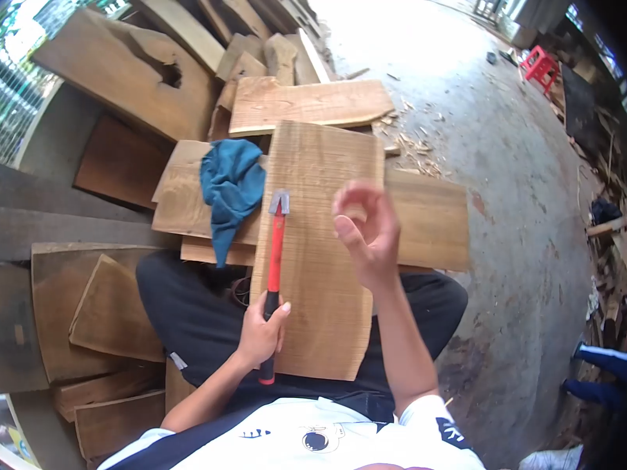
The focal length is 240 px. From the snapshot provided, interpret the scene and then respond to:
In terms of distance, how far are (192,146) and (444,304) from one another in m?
0.720

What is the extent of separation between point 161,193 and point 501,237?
1445 mm

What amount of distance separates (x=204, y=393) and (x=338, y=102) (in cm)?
84.9

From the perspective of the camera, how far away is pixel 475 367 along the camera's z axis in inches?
33.10

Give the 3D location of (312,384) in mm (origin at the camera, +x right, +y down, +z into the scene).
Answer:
(4, 285, 397)

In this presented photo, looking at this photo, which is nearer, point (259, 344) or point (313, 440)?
point (313, 440)

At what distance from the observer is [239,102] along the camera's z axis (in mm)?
706

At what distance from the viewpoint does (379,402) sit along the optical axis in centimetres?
38.3

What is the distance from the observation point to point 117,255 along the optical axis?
0.495 m

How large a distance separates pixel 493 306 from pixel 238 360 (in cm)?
118.0

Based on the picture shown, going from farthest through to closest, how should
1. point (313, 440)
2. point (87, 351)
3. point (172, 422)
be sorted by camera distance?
point (87, 351) → point (172, 422) → point (313, 440)

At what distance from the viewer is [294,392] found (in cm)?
39.1

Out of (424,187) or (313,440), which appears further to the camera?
(424,187)

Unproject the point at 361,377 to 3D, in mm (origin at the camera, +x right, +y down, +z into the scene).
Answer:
(102, 281, 414)

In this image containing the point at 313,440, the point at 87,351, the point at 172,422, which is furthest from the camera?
the point at 87,351

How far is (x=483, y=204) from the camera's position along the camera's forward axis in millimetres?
1029

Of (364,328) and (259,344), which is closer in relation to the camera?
(259,344)

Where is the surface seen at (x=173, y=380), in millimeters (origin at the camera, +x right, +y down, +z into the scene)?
(-490, 526, 645)

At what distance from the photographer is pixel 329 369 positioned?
1.337 feet

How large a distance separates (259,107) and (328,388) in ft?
2.642

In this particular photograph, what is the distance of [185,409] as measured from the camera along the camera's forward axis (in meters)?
0.279

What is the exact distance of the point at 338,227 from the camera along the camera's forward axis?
249 millimetres

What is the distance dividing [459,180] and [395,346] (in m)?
1.066
